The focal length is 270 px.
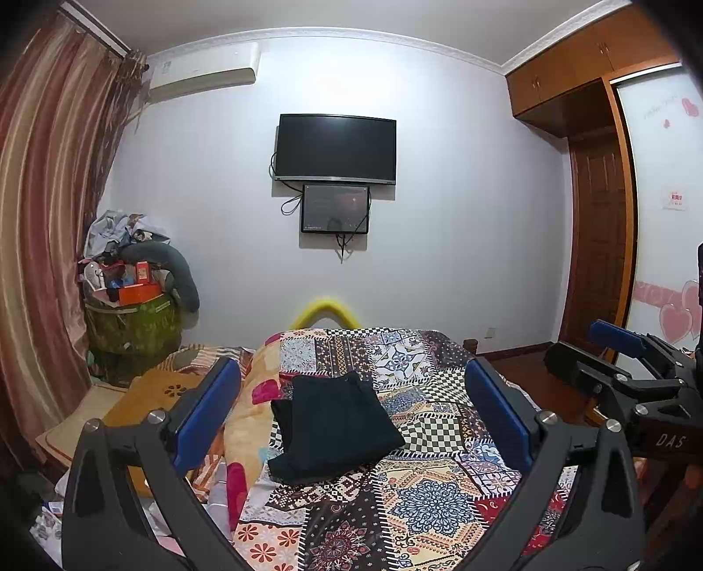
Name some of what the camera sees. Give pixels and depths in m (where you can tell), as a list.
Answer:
- curtain (44,219)
- TV (335,149): 1.492 m
- patchwork bedspread (421,488): 0.340 m
- yellow-orange quilt (250,421): 0.595 m
- green bin (131,325): 1.110 m
- wardrobe (606,219)

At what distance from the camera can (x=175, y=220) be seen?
149.1 centimetres

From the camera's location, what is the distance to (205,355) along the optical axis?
98.8cm

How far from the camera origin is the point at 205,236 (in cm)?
154.4

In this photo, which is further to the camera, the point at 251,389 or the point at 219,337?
the point at 219,337

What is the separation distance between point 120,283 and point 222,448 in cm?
129.3

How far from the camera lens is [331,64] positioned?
1.418 m

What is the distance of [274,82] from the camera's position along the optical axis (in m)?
1.401

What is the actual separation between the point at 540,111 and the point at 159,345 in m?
3.083

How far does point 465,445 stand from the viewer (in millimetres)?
485

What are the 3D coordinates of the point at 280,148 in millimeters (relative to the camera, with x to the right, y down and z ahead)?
(-431, -817, 1448)

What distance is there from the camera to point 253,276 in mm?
1637

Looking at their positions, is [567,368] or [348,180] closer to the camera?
[567,368]

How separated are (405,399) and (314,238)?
1.204 m

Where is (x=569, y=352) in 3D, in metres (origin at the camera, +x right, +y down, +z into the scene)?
(0.118, 0.038, 0.108)

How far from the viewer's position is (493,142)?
166.1 cm

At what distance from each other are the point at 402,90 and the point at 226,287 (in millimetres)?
1808

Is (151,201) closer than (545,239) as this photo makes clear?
Yes
